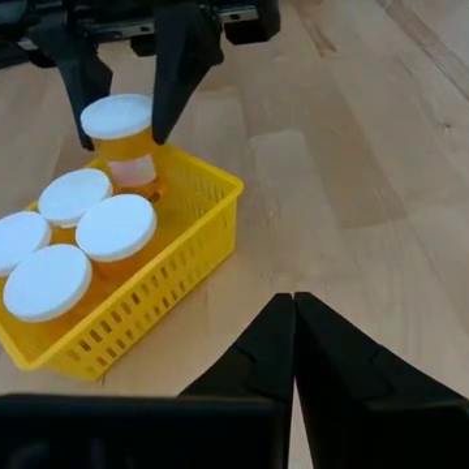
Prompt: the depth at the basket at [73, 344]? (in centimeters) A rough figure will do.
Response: 20 cm

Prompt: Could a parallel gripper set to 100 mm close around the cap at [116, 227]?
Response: yep

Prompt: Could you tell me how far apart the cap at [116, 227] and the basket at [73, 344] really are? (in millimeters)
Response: 62 mm

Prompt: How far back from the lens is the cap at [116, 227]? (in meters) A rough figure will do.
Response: 0.22 m

